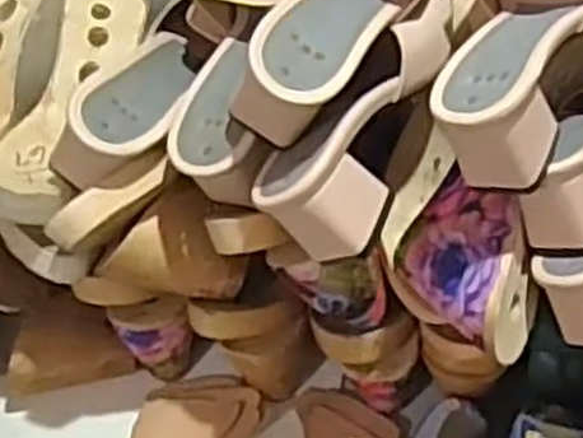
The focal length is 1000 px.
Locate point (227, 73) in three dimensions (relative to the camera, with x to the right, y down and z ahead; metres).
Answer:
(-0.039, -0.090, 0.620)

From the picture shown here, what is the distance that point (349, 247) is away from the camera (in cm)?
56.2

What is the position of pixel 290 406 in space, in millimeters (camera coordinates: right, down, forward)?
(0, 140, 757)

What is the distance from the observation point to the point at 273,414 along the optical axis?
29.44 inches

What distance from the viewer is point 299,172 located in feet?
1.847

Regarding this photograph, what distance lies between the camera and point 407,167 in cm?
67.3

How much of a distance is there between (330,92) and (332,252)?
0.311 ft

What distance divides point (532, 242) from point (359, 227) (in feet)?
0.355

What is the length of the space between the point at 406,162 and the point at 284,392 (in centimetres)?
20.0

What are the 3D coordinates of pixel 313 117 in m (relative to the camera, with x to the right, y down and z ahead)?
(0.013, -0.059, 0.580)

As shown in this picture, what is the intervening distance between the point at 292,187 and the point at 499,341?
0.491 ft

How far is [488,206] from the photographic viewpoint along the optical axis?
0.600 meters

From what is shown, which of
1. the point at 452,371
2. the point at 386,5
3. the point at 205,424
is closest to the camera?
the point at 386,5

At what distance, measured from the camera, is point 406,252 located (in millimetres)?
621

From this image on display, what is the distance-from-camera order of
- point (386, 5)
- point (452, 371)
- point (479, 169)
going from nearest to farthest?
1. point (479, 169)
2. point (386, 5)
3. point (452, 371)

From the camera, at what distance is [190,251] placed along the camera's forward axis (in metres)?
0.664

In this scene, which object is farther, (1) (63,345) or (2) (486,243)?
(1) (63,345)

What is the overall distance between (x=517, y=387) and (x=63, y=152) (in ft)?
1.106

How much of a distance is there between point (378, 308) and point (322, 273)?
61mm

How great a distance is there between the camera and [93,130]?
0.602 meters

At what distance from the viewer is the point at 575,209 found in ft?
1.834

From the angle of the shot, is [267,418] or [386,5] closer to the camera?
[386,5]

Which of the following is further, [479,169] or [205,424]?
[205,424]
